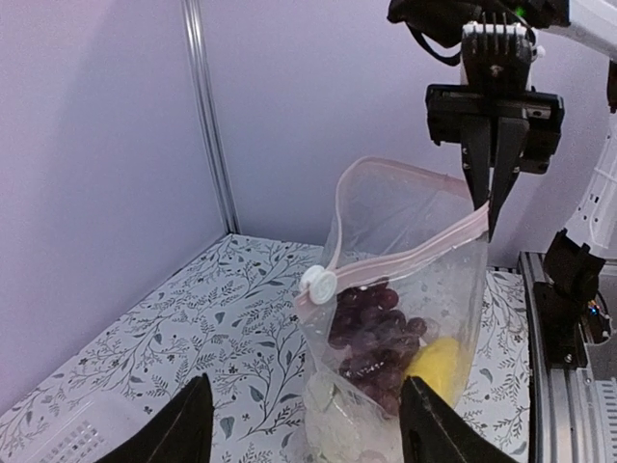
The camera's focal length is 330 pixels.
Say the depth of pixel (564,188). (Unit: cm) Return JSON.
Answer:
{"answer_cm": 50.5}
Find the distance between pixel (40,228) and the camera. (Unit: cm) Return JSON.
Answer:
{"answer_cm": 43.2}
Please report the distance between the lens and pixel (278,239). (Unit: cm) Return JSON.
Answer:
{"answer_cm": 85.9}
